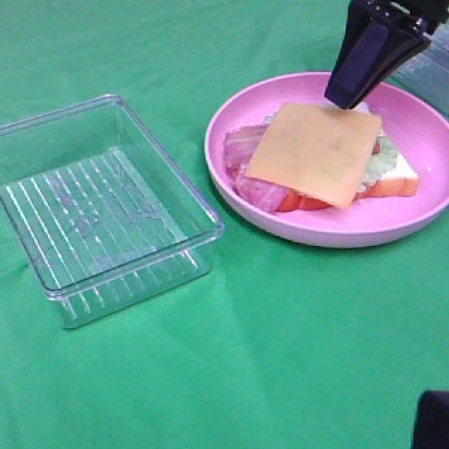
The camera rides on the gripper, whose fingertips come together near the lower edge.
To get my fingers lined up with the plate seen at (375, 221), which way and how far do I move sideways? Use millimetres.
168 right
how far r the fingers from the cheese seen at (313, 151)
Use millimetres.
427
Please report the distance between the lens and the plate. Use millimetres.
495
